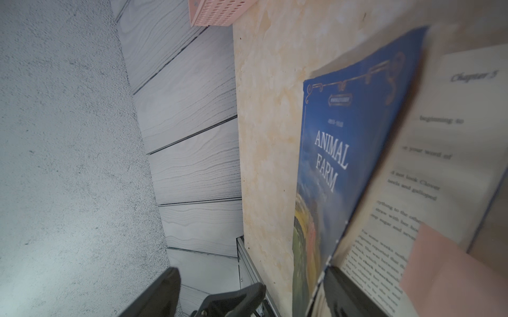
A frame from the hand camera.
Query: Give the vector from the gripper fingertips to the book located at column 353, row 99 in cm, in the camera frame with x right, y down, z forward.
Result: (7.7, -10.1, 4.8)
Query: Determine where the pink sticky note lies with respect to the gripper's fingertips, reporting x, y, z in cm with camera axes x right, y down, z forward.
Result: (11.3, 1.5, 1.0)
